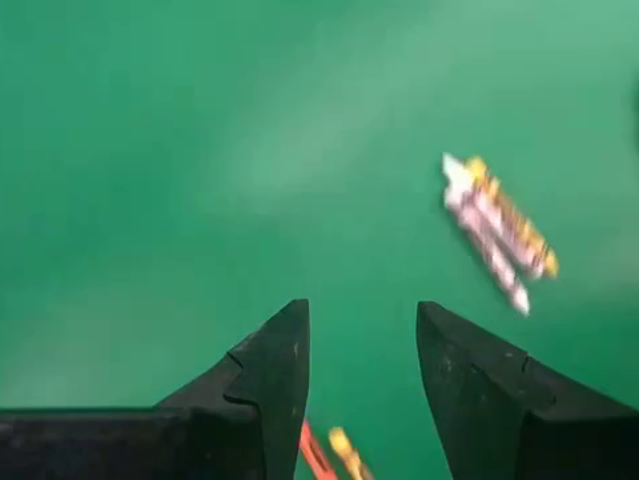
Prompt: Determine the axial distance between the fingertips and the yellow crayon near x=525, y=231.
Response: 134 mm

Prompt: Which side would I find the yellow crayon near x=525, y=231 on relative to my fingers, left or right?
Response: Right

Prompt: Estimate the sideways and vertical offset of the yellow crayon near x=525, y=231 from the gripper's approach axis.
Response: 102 mm right, 21 mm down

